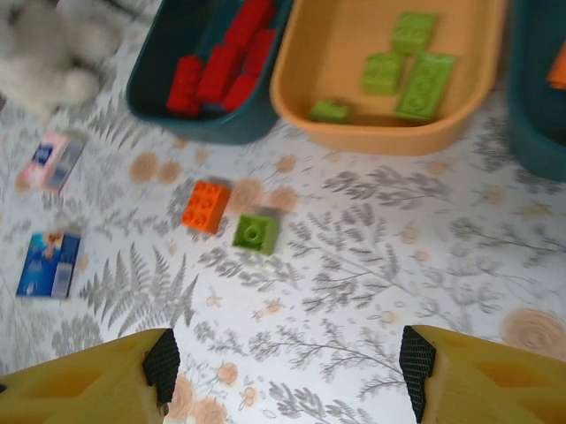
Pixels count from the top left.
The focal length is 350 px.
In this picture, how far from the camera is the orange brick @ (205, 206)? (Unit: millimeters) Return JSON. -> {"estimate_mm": 335}
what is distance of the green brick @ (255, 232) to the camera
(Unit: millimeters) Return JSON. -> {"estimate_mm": 312}
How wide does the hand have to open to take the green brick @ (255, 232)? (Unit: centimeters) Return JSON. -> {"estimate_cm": 3.7}
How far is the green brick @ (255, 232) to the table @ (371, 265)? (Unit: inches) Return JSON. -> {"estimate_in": 4.1}
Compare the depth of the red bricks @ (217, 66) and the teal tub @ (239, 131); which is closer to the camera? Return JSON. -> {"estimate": "teal tub"}
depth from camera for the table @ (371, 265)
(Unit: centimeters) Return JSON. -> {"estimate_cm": 28.3}
